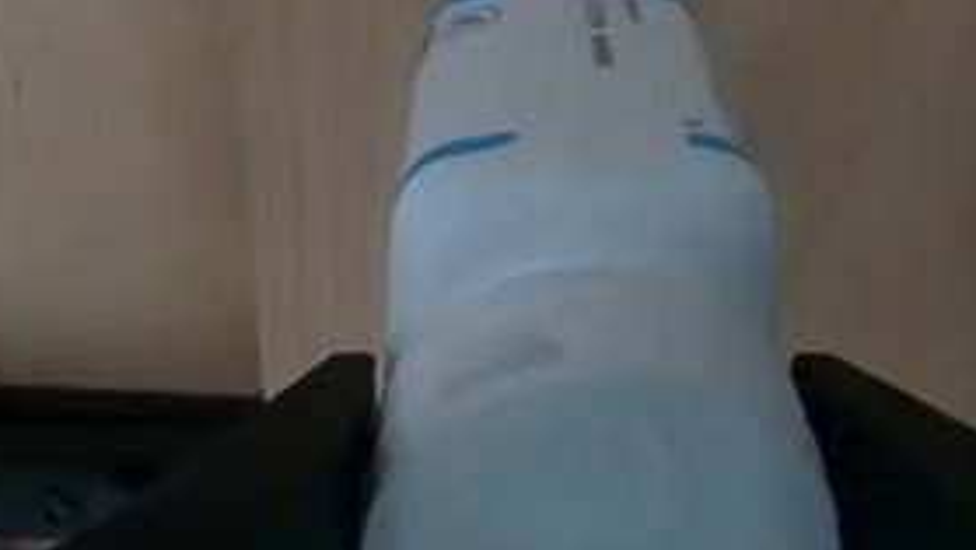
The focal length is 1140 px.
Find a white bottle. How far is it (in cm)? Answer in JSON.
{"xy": [599, 534], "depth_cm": 8.7}
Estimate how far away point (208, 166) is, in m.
0.22
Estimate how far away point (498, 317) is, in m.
0.09
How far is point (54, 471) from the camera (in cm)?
22.9
